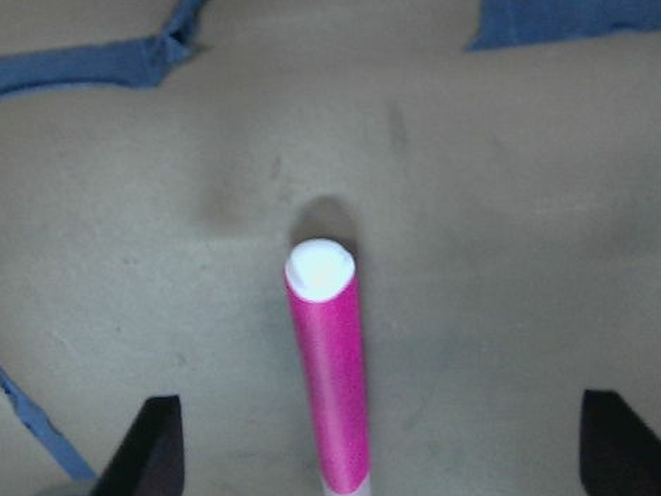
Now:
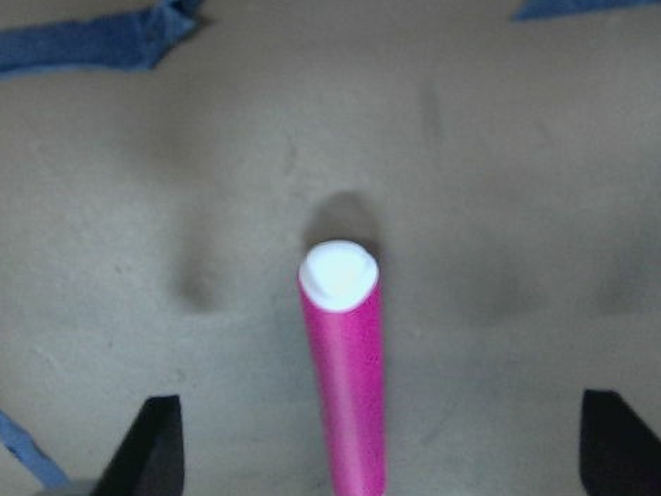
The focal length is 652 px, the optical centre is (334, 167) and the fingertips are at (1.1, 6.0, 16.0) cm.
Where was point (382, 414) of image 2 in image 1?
[363, 399]
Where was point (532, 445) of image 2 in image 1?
[506, 434]
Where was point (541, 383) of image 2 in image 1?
[511, 374]
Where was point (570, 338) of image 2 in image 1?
[534, 331]
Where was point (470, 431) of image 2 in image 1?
[446, 418]
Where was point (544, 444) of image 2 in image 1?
[518, 432]
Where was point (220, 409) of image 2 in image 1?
[217, 391]
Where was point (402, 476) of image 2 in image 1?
[386, 460]
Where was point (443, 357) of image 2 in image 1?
[419, 346]
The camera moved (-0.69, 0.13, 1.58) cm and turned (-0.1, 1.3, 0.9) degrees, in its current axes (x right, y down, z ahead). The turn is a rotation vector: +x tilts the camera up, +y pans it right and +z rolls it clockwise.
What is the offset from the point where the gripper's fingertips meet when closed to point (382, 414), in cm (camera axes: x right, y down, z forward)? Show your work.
Same point in image 1: (363, 399)
Lens distortion: small
Without the rotation = (363, 399) rotated by (0.1, -1.3, -0.9) degrees = (352, 397)
Parallax in x = 352 - 382 = -30 px
Pixels from centre = 352 - 334 = 18 px
Depth = (focal length * move right - pixels from centre * move ahead) / parallax = (652 * (-0.69) - 18 * 1.58) / (-30) = (-449.88 - 28.44) / (-30) = -478.32 / (-30) = 15.9 cm
Right of the camera = (x - centre x) * depth / focal length = (382 - 334) * 15.9 / 652 = 1.2 cm
Down from the camera = (y - centre y) * depth / focal length = (414 - 167) * 15.9 / 652 = 6.0 cm
From the fingertips = (right, down, depth) - fingertips = (1.2, 6.0, 15.9) - (1.1, 6.0, 16.0) = (0.1, 0.0, -0.1) cm
If I closed now, would that point be between the fingertips? yes
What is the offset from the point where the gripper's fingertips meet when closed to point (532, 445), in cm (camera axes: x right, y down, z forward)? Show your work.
Same point in image 1: (506, 434)
Lens distortion: small
Without the rotation = (506, 434) rotated by (0.1, -1.3, -0.9) degrees = (494, 429)
Parallax in x = 494 - 532 = -38 px
Pixels from centre = 494 - 334 = 160 px
Depth = (focal length * move right - pixels from centre * move ahead) / parallax = (652 * (-0.69) - 160 * 1.58) / (-38) = (-449.88 - 252.8) / (-38) = -702.68 / (-38) = 18.5 cm
Right of the camera = (x - centre x) * depth / focal length = (532 - 334) * 18.5 / 652 = 5.6 cm
Down from the camera = (y - centre y) * depth / focal length = (445 - 167) * 18.5 / 652 = 7.9 cm
From the fingertips = (right, down, depth) - fingertips = (5.6, 7.9, 18.5) - (1.1, 6.0, 16.0) = (4.5, 1.9, 2.5) cm
If I closed now, would that point be between the fingertips? no
